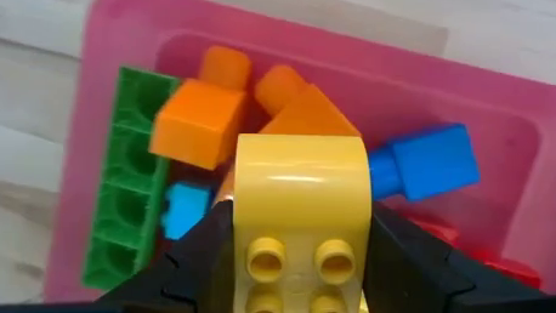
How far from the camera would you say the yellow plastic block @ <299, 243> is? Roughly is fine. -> 9 cm
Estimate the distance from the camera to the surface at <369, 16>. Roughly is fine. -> 23 cm
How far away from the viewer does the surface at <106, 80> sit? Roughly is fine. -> 24 cm
